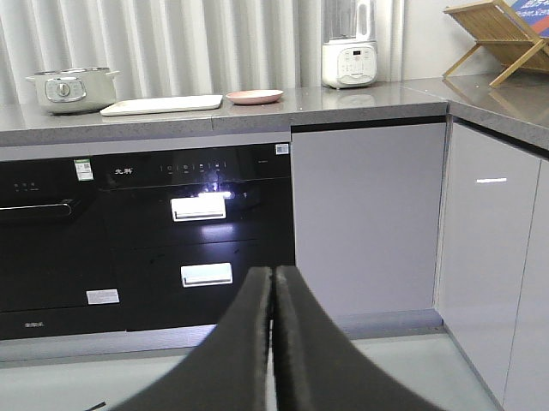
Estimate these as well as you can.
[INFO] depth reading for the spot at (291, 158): 1.3 m
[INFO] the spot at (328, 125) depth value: 1.2 m
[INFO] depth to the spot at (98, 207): 1.3 m
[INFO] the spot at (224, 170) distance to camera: 1.3 m
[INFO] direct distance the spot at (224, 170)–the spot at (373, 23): 0.8 m
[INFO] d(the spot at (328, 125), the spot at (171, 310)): 0.8 m
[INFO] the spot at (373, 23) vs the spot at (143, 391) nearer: the spot at (143, 391)
